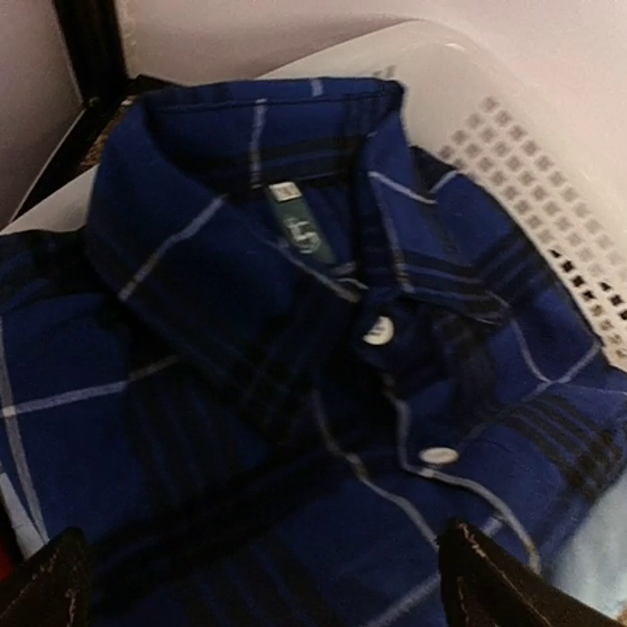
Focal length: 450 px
With the basket at pixel (503, 118) as the reference, the plaid shirt at pixel (281, 393) lies to the left in the picture.
Along the image's vertical axis, the plaid shirt at pixel (281, 393) is displaced from the basket at pixel (503, 118) in this direction: down.
